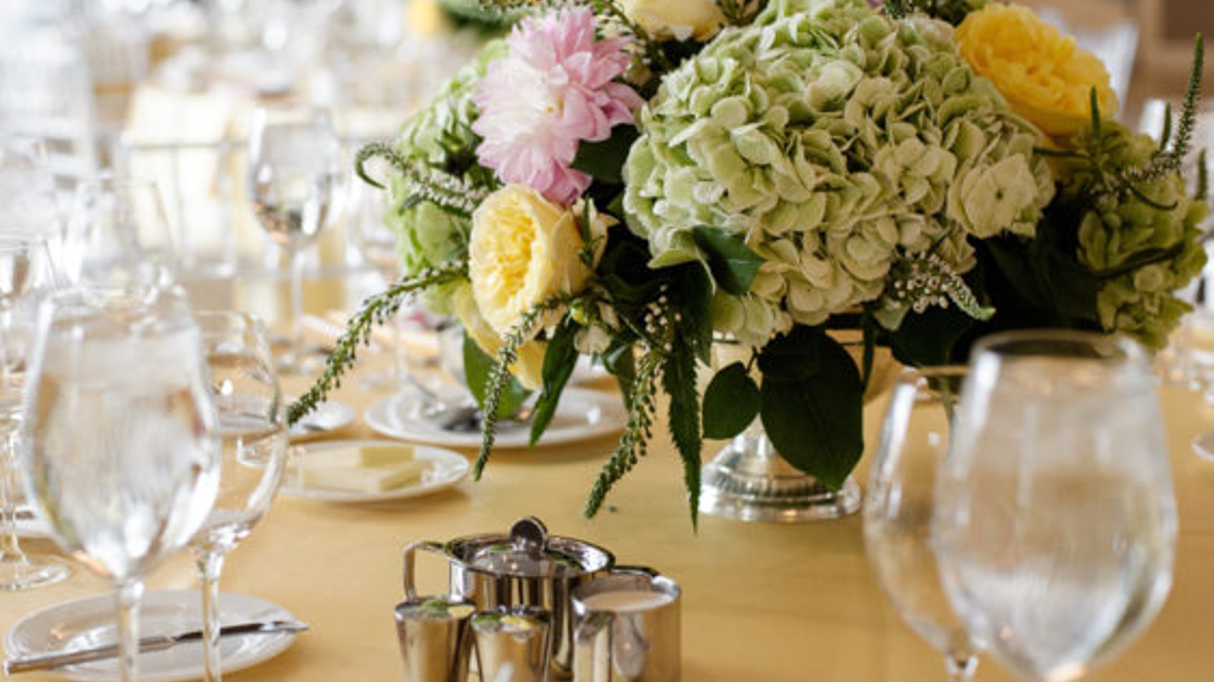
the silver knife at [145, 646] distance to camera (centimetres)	148.4
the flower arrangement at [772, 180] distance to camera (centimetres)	158.0
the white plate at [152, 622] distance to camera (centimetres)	152.9
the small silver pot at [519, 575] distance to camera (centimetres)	146.1
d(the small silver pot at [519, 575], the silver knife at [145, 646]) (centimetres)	20.6
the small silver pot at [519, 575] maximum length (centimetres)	11.0
